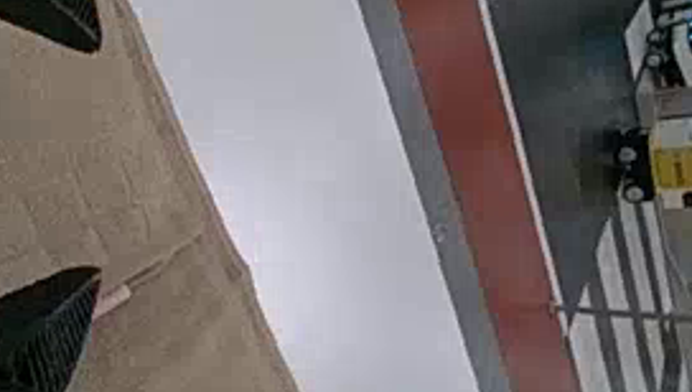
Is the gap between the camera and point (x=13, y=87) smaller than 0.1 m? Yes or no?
No

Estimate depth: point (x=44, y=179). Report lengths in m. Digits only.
0.278

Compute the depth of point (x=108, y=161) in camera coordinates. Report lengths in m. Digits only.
0.308

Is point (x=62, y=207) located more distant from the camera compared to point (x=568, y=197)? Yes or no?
No

